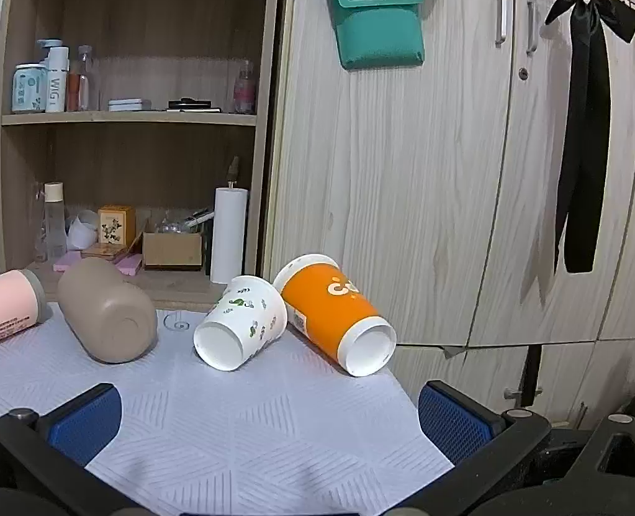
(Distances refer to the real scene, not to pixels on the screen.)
Give me the direct distance from the point at (495, 165) to the point at (556, 404). Roughly is fine. Answer: ~57cm
the point at (495, 165) or the point at (2, 454) nearer to camera Answer: the point at (2, 454)
How far away does the point at (328, 146) sit from the point where this was shot? Roughly is fine. Answer: Depth: 67cm.
Give me the direct distance from the point at (177, 127) to the point at (243, 339). Roughly is fine. Answer: That's roughly 70cm.
